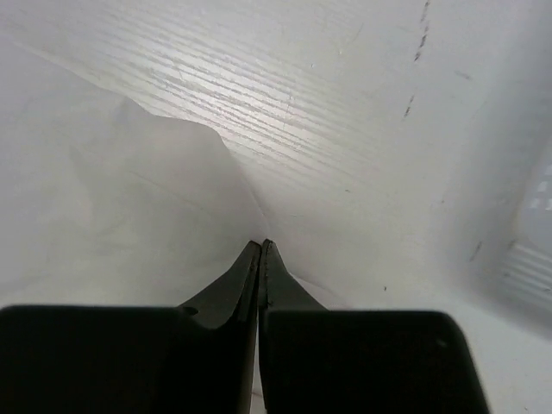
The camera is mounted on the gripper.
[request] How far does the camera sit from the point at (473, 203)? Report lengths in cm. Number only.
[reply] 21.3
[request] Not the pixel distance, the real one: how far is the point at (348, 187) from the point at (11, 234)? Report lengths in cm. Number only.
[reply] 19.3
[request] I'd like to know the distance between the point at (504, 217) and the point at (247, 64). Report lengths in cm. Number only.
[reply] 18.8
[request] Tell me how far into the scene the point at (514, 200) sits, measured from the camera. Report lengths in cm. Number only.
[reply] 21.6
